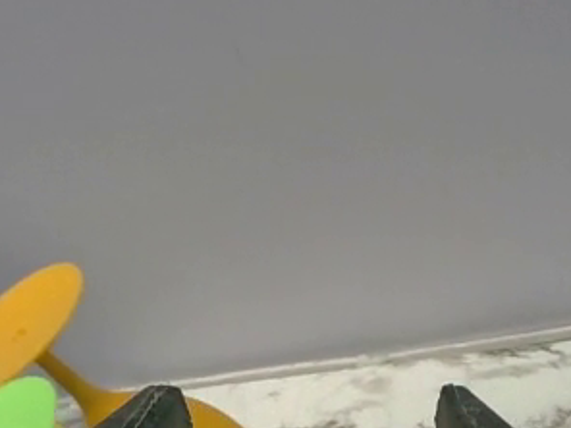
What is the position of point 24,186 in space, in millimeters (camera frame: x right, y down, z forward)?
(-234, -23, 704)

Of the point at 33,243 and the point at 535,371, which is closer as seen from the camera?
the point at 535,371

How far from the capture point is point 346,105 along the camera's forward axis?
0.58 metres

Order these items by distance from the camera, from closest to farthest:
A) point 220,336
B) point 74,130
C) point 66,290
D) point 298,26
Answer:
point 66,290 → point 298,26 → point 74,130 → point 220,336

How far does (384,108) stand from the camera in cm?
57.9

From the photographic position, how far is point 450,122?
574 mm

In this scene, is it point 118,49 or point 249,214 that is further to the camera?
point 249,214

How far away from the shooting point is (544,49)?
52.5 centimetres

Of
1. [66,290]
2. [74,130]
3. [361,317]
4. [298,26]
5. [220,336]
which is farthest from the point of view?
[220,336]

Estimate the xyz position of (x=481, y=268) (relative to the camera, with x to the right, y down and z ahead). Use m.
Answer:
(0.172, 0.048, 0.652)

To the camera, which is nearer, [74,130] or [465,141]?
[465,141]

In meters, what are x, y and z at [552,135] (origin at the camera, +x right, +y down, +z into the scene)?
(0.200, -0.058, 0.562)

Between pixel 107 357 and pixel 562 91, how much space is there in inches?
21.85

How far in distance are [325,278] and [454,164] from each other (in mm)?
171

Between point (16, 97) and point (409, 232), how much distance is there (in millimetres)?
341

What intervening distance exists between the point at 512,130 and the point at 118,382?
535mm

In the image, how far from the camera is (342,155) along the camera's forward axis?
2.003 feet

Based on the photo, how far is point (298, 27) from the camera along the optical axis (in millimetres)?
554

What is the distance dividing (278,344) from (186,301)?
0.10 meters

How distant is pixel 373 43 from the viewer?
0.55 metres

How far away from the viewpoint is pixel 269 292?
2.373ft

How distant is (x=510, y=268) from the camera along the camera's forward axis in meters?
0.65

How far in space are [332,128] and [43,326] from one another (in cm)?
33.5
